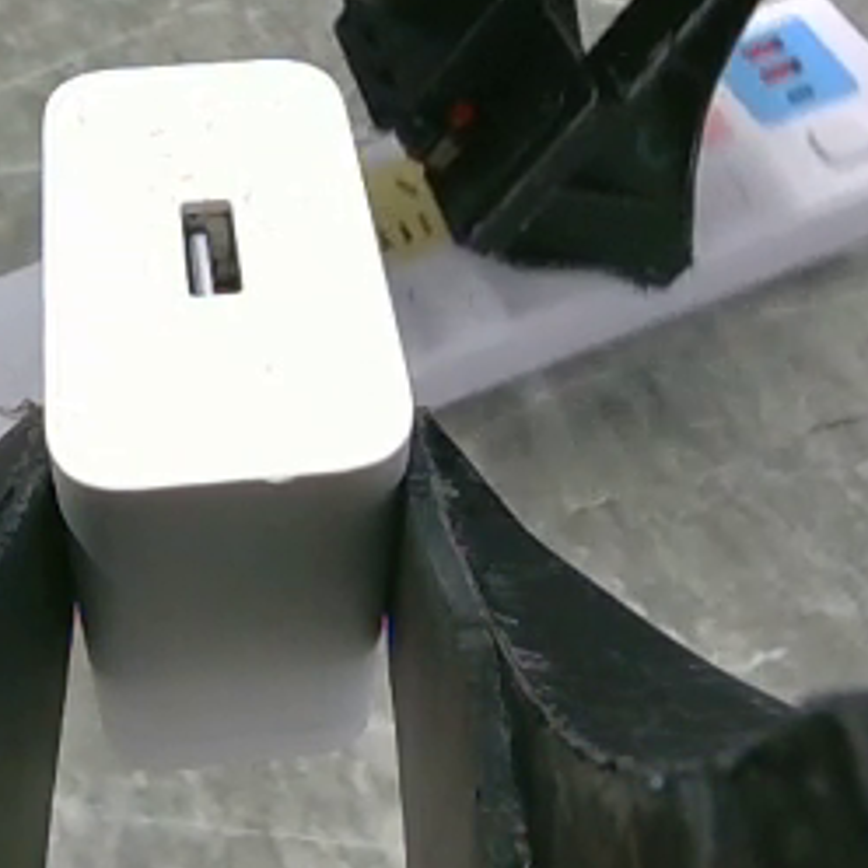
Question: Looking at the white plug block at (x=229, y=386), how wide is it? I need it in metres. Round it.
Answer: 0.03m.

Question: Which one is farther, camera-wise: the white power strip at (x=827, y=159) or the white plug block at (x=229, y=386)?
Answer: The white power strip.

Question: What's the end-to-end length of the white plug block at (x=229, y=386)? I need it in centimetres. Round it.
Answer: 8cm.

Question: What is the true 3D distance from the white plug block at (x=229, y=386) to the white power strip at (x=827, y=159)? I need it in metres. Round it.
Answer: 0.32m.

